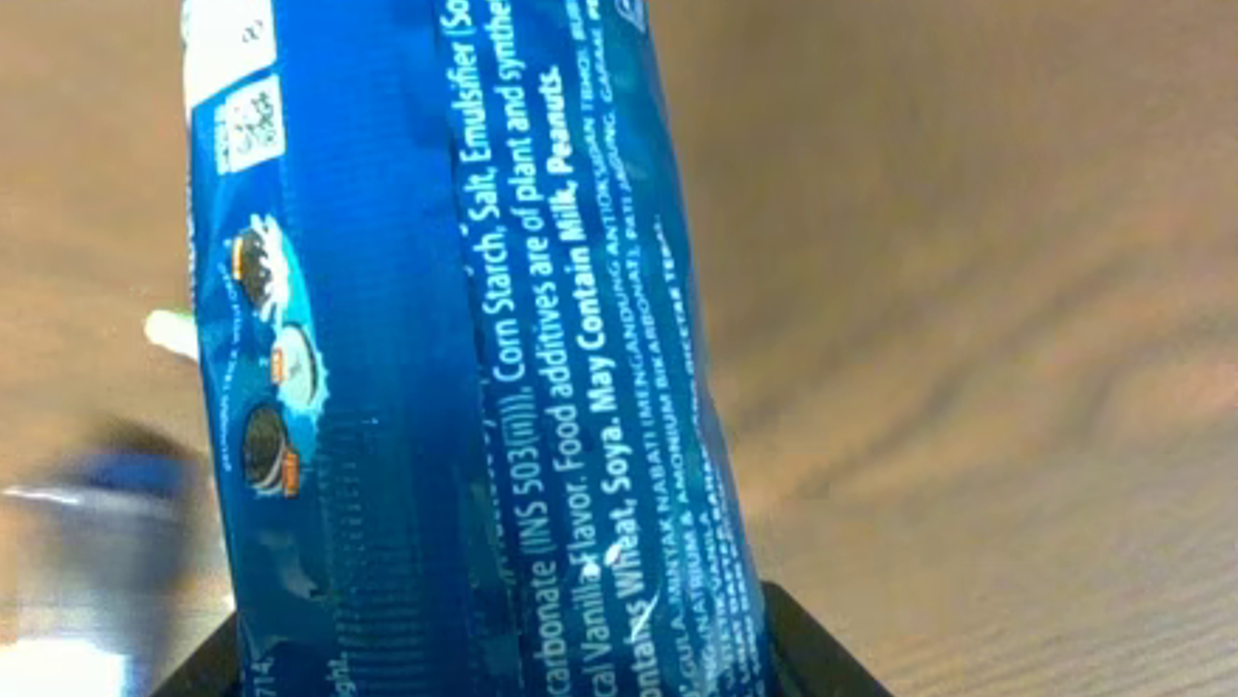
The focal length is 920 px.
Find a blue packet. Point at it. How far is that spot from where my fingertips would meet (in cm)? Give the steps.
Where the fingertips would meet: pixel (502, 662), depth: about 9.5 cm
Blue packet: pixel (497, 579), depth: about 6.2 cm
Ahead = object depth - fingertip depth = 6.2 - 9.5 = -3.3 cm
Right of the fingertips: about 0.0 cm
Down from the fingertips: about -1.8 cm
Distance = sqrt(ahead^2 + right^2 + down^2) = sqrt((-3.3)^2 + 0.0^2 + (-1.8)^2) = 3.8 cm
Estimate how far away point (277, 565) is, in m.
0.07
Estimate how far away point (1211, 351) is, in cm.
23.3
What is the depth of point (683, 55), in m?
0.25
